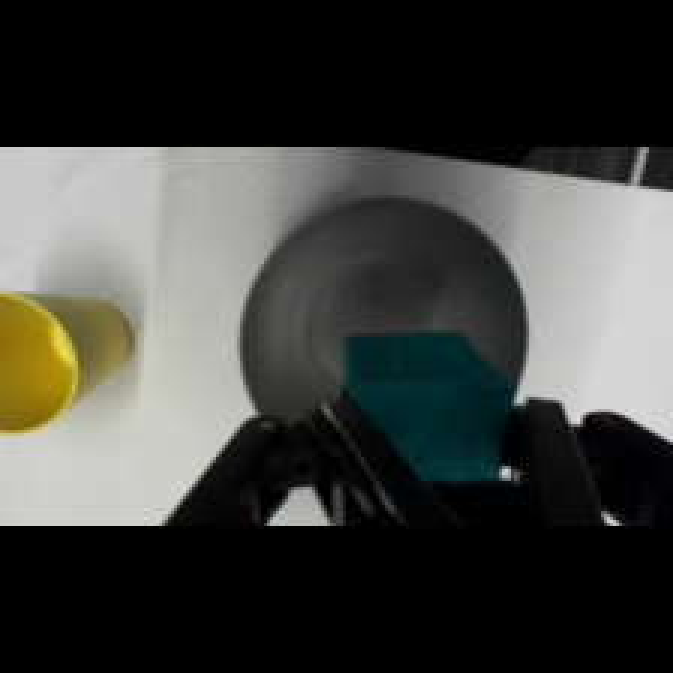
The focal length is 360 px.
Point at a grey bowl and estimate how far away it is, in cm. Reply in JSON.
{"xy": [383, 265], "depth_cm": 26.6}
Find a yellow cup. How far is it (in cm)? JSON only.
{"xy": [55, 353], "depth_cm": 26.6}
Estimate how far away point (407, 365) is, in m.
0.13
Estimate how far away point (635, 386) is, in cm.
29.8
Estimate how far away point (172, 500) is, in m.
0.30
